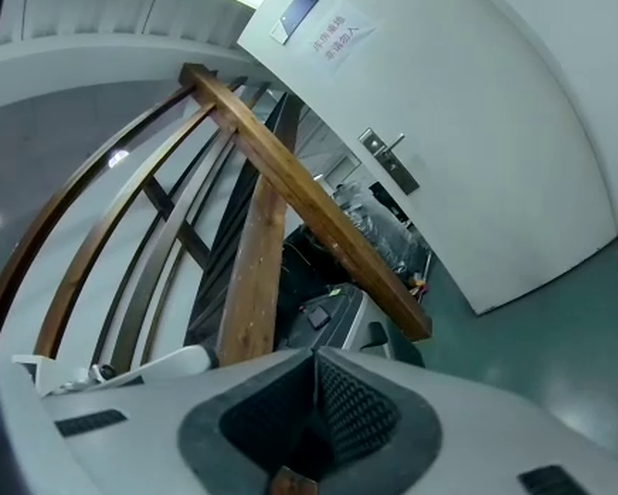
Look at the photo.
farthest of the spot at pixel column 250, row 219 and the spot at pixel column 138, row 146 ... spot at pixel column 138, row 146
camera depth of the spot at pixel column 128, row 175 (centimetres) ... 202.1
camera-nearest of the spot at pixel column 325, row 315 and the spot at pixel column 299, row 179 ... spot at pixel column 325, row 315
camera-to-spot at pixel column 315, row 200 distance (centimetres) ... 114.0
